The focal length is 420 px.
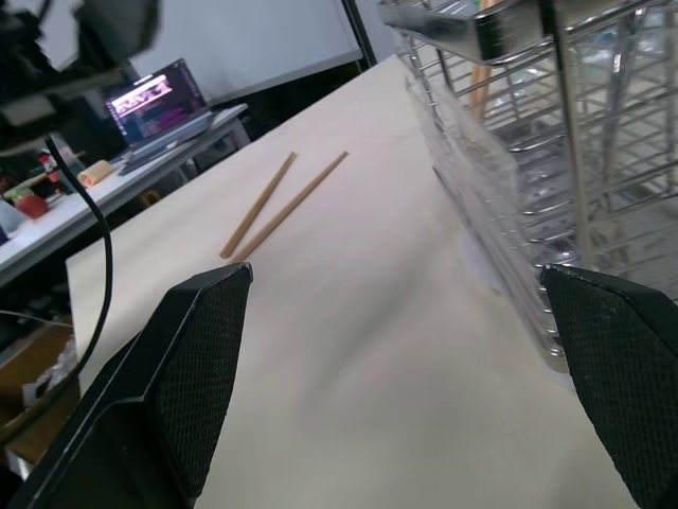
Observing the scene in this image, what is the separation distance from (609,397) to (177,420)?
0.074 m

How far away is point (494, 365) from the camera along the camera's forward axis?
0.184 metres

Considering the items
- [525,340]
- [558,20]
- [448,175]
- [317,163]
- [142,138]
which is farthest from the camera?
[142,138]

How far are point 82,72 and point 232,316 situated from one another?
0.173 metres

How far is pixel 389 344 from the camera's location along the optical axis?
0.724 feet

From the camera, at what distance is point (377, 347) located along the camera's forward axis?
22.2 centimetres

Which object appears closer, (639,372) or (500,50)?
(639,372)

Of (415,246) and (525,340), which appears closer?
(525,340)

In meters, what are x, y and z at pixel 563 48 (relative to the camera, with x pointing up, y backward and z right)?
(0.046, -0.091, 0.050)

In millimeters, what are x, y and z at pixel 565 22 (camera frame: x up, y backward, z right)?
(51, -90, 50)

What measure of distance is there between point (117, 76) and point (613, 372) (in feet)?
0.721

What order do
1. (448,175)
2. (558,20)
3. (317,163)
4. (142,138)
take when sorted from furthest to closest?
1. (142,138)
2. (317,163)
3. (448,175)
4. (558,20)

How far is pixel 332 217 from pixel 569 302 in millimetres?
285

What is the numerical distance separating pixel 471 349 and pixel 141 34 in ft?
0.635

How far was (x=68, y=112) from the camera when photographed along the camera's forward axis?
19.8 centimetres

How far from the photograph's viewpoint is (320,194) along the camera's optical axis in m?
0.419

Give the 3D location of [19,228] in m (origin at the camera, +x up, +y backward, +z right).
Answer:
(0.085, -1.212, -0.931)

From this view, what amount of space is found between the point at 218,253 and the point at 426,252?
220 mm

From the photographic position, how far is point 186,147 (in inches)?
47.63

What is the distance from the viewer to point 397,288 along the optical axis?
0.831 feet

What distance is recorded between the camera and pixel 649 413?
0.065 meters

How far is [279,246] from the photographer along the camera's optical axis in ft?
1.199

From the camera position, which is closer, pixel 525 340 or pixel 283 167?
pixel 525 340
